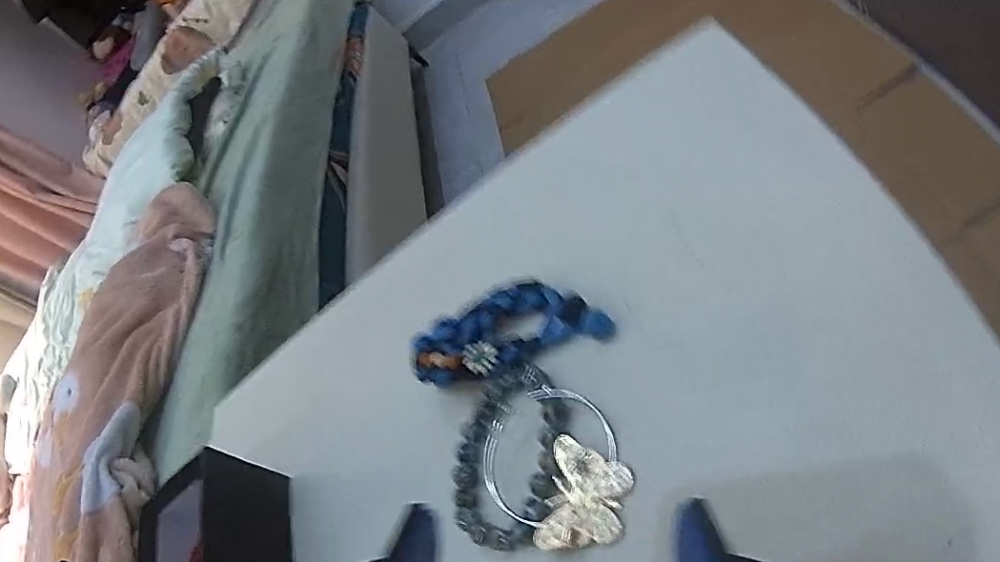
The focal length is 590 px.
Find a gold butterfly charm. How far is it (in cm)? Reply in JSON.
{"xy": [593, 484], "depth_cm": 20.7}
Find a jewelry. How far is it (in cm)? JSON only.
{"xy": [466, 347], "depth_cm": 25.6}
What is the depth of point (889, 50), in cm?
69.4
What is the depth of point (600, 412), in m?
0.215
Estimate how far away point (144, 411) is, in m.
0.501
